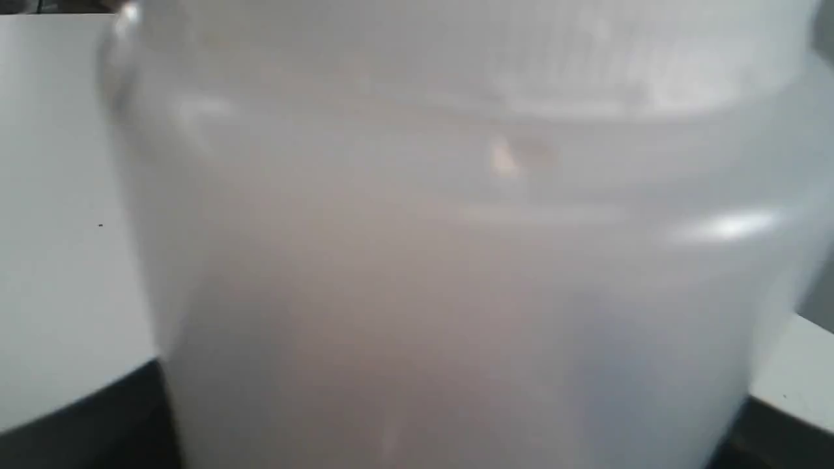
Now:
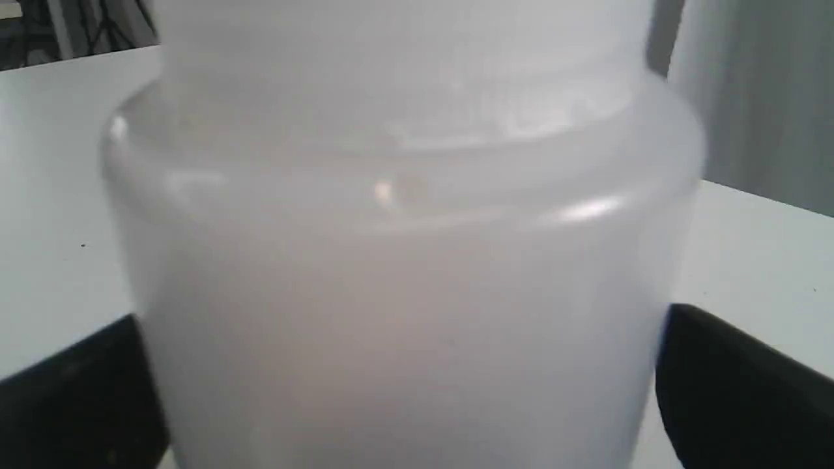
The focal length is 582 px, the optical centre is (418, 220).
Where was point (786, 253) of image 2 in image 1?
[763, 355]
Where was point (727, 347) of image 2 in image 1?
on the gripper
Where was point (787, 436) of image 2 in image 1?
on the gripper
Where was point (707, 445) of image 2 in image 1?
on the gripper
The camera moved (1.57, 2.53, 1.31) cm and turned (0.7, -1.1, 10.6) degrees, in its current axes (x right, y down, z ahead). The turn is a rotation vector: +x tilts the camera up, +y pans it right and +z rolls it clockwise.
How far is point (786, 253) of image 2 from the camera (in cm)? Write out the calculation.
Same point in image 1: (763, 355)
Lens distortion: small
With the camera's turn undone = (763, 355) rotated by (-0.7, 1.1, -10.6) degrees = (799, 296)
Shift in y = 296 - 253 = 43 px
Pixels from centre = 296 - 220 = 76 px
Depth = (focal length * move down - pixels from centre * move ahead) / shift = (582 * 2.53 - 76 * 1.31) / 43 = (1472.46 - 99.56) / 43 = 1372.9 / 43 = 31.9 cm
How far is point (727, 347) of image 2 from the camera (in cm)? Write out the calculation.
Same point in image 1: it moves with the camera, so can't triangulate
Depth ≈ 9.5 cm
